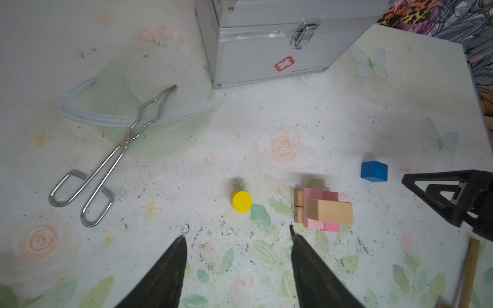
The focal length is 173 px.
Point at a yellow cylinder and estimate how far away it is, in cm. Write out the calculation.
Location: (242, 201)
Opposite edges: (230, 202), (252, 202)
Span in the image = 252 - 230 = 22 px
Real span ≈ 3.4 cm
Depth = focal length × real span / span in the image = 173 × 3.4 / 22 = 26.7 cm
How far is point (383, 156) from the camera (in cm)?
36.8
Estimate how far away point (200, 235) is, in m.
0.270
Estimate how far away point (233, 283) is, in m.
0.266
